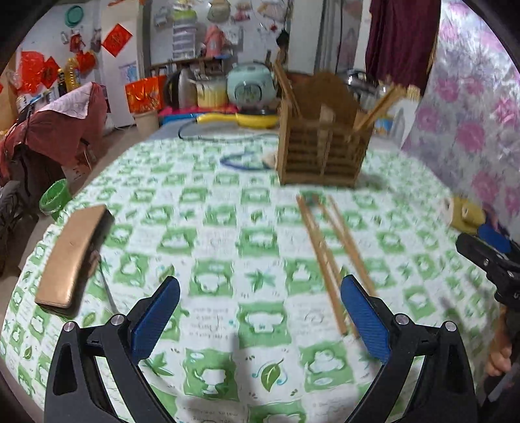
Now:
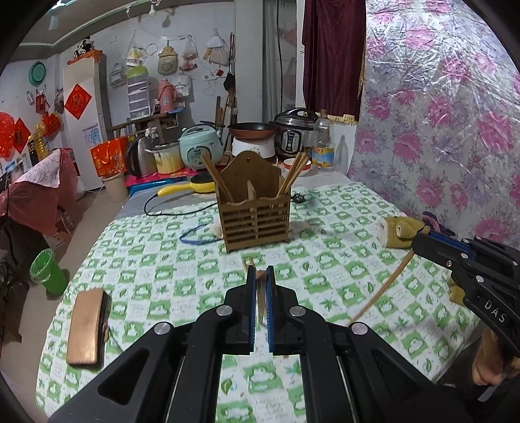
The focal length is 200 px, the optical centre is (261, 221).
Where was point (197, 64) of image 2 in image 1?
[250, 16]
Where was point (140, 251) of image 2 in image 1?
[166, 170]
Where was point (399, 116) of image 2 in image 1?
[467, 104]
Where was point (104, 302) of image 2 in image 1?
[102, 224]
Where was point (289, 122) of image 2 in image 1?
[349, 82]
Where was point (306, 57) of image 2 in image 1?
[372, 26]
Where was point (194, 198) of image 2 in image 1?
[238, 130]
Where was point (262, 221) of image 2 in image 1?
[332, 154]
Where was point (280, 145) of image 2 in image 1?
hidden
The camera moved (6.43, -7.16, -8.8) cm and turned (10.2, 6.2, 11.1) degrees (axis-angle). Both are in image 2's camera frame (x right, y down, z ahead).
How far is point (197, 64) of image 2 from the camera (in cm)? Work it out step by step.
In image 1: (250, 16)
Lens distortion: too large to triangulate
Estimated depth ≈ 172.8 cm
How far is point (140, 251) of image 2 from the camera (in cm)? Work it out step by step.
In image 1: (166, 170)
Lens distortion: too large to triangulate
Estimated depth ≈ 42.9 cm
